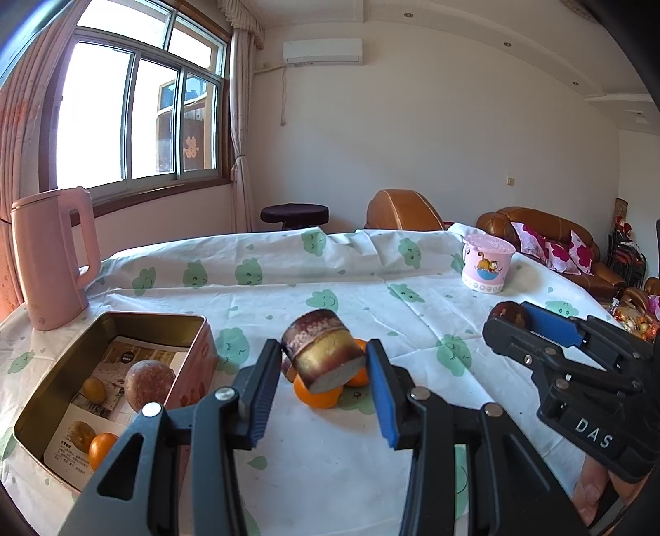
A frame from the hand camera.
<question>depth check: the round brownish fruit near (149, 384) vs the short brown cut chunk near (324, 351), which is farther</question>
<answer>The round brownish fruit</answer>
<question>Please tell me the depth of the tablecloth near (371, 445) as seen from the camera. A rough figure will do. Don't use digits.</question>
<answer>Six inches</answer>
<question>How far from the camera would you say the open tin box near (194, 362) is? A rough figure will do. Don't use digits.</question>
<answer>Seven inches</answer>
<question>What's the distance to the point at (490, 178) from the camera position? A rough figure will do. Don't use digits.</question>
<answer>Eighty-three inches</answer>
